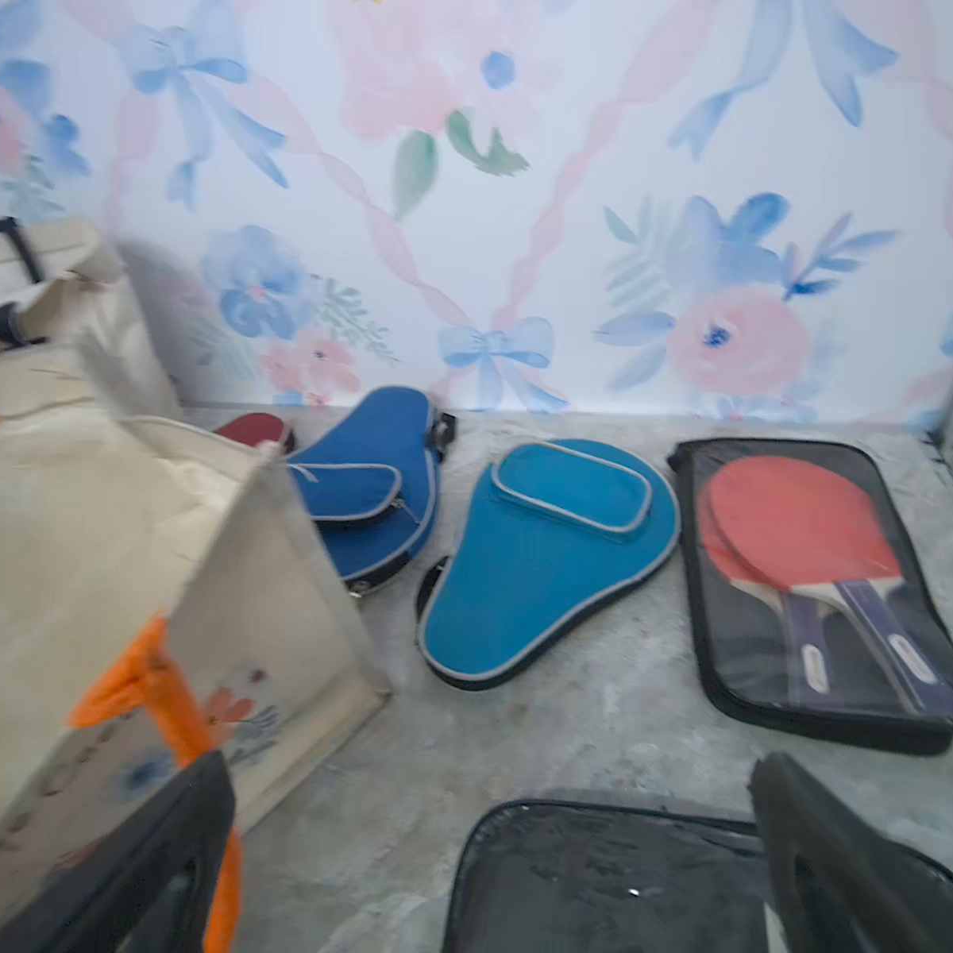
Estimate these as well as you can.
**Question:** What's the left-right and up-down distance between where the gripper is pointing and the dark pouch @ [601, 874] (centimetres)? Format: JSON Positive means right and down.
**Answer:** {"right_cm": 5.7, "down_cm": 27.0}

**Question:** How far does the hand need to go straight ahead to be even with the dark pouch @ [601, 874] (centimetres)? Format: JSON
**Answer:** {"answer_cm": 13.4}

